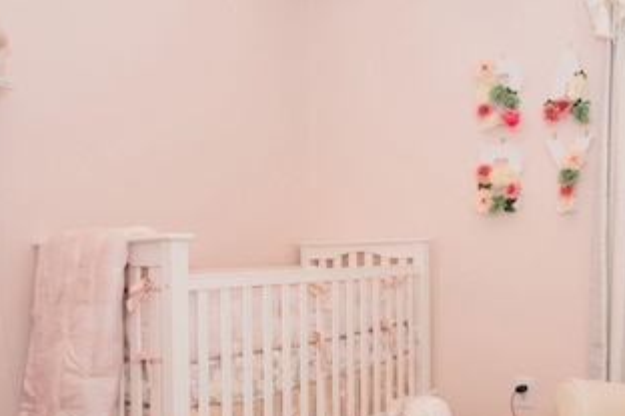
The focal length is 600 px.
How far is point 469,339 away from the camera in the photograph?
98.9 inches

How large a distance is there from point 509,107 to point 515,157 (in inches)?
8.2

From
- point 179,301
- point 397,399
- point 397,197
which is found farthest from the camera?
point 397,197

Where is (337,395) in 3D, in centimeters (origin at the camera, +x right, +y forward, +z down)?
(10, 211, 67)

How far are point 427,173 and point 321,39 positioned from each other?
947mm

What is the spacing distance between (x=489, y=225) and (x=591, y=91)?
0.68 meters

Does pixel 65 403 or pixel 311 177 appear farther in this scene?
pixel 311 177

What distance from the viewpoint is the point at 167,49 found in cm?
259

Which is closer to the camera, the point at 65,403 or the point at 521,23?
the point at 65,403

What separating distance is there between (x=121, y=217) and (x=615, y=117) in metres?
1.86

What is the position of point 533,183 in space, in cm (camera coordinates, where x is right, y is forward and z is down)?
(92, 237, -11)

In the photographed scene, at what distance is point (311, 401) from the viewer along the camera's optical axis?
2058 millimetres

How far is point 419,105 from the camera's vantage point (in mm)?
2759

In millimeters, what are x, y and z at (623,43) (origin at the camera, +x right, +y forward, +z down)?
(1150, 2095, -613)

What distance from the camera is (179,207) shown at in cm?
259

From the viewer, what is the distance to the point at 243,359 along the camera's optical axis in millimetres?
1783

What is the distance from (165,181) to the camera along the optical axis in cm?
254

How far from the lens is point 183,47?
2657 mm

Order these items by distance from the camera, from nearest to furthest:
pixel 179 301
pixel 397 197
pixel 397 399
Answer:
1. pixel 179 301
2. pixel 397 399
3. pixel 397 197

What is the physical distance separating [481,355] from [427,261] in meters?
0.47

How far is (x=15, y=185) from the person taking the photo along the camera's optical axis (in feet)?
6.96

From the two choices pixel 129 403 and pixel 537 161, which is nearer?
pixel 129 403

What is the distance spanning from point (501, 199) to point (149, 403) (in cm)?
152
